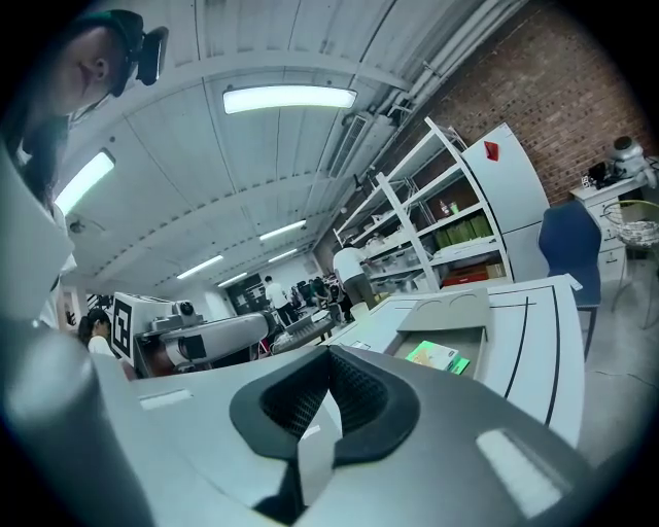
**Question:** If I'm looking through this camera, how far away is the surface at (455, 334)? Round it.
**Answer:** 12 inches.

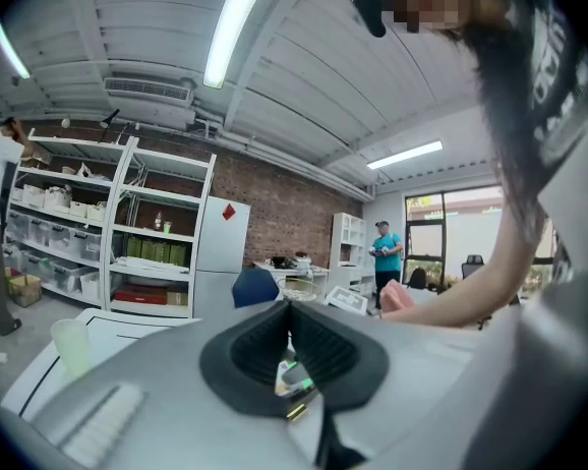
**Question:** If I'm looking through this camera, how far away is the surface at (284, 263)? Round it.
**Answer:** 90 inches.

